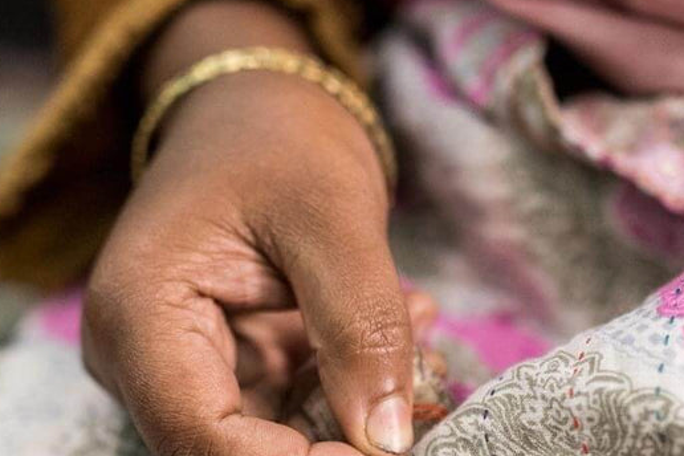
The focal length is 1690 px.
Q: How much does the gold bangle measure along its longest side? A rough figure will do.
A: I'd put the gold bangle at 60 mm.
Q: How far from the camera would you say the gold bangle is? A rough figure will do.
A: 464 mm or so.
